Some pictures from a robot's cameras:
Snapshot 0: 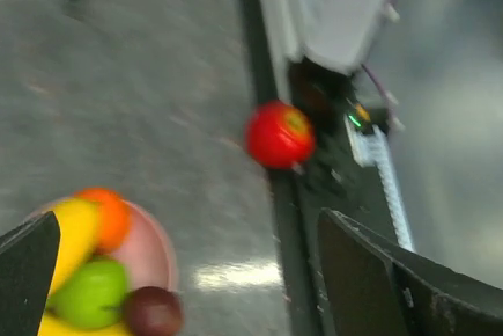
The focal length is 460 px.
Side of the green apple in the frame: left.
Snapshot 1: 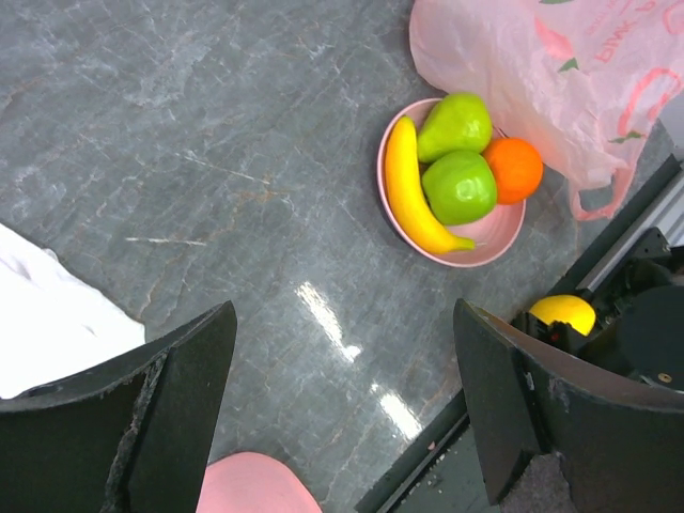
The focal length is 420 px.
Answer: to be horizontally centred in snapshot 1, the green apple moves left.
